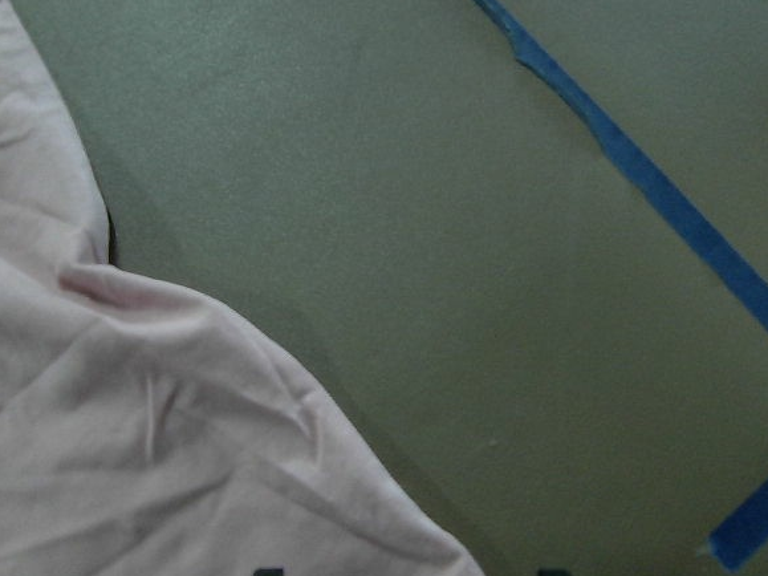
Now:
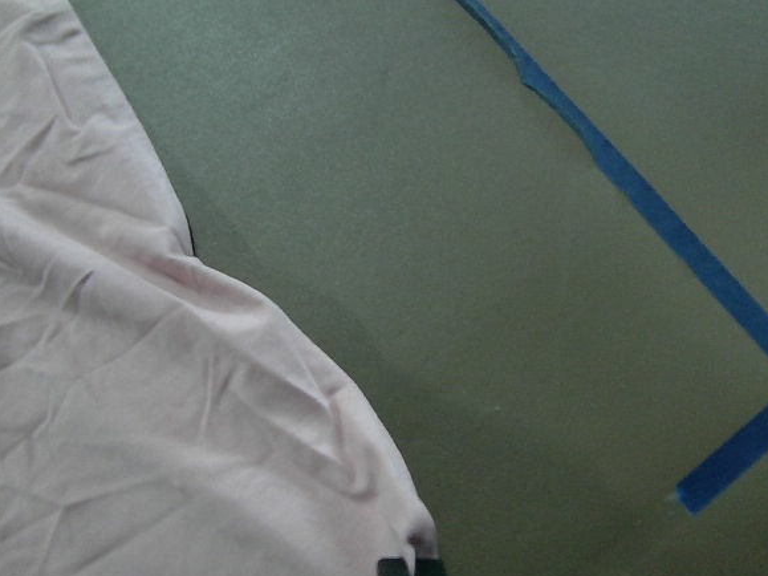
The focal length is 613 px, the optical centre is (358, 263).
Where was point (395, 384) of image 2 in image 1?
[370, 414]
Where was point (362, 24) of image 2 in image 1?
out of view
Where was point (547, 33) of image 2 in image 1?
[544, 5]
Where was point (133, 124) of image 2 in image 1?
[55, 104]
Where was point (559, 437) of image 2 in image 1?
[567, 478]
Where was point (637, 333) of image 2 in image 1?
[657, 351]
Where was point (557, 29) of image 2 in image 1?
[556, 1]
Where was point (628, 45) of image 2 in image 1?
[636, 19]
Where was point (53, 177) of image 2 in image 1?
out of view
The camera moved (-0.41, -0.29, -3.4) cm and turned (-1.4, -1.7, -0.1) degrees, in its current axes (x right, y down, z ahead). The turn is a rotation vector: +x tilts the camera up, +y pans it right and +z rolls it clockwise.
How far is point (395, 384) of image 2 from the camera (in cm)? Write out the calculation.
Same point in image 1: (370, 414)
Lens distortion: small
Corrected for the turn = (370, 414) rotated by (1.4, 1.7, 0.1) degrees = (388, 398)
Shift in y = 398 - 384 = 14 px
Pixels from centre = 398 - 263 = 135 px
Depth = (focal length * move down - pixels from centre * move ahead) / shift = (613 * (-0.29) - 135 * (-3.4)) / 14 = (-177.77 - (-459)) / 14 = 281.23 / 14 = 20.1 cm
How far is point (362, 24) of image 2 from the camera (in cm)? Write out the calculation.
Same point in image 1: out of view, so can't triangulate
Estimated depth: about 23.4 cm
